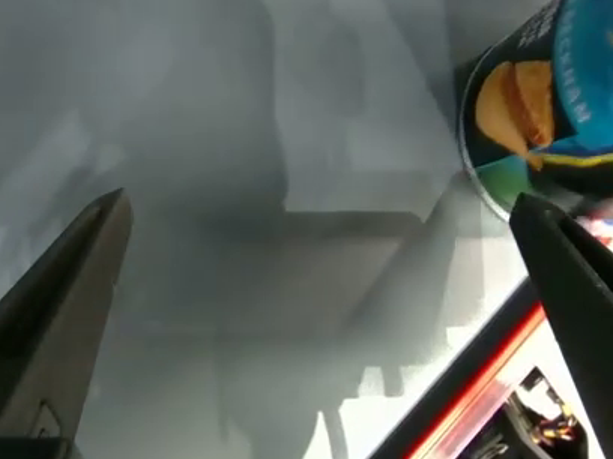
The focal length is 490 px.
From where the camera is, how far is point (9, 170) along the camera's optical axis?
5.70 inches

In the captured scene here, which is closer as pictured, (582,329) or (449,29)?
(582,329)

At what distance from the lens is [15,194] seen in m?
0.145

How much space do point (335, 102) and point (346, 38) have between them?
0.068 ft

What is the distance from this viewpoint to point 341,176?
150mm

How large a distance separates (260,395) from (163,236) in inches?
2.19

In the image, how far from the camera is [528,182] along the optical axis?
137 millimetres

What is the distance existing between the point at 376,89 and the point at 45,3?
0.345 feet

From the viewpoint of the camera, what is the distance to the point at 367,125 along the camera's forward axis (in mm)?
151

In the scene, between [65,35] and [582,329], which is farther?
[65,35]

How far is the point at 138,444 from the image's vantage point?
0.143 metres

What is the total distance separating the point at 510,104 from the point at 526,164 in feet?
0.055

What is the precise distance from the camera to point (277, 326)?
0.480 ft

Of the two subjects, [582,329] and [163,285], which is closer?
[582,329]

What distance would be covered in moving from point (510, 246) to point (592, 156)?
0.047m

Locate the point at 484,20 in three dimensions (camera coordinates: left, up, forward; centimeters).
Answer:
(-5.5, 6.5, 15.4)

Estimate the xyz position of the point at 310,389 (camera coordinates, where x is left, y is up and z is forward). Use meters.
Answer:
(-0.001, -0.048, 0.146)

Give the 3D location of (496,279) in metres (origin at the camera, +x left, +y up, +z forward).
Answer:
(-0.058, -0.016, 0.153)

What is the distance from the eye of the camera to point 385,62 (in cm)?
15.2

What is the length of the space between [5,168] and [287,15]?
9.8 cm

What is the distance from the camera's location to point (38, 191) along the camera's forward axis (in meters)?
0.145
